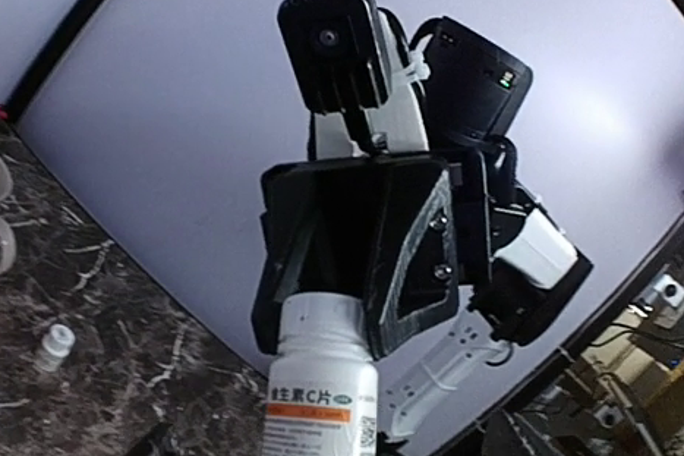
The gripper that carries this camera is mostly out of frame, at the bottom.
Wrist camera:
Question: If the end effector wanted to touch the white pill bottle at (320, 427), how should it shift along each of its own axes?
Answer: Left by 0.5 cm; down by 2.4 cm; forward by 2.4 cm

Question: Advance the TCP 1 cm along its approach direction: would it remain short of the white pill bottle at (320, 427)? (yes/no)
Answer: Yes

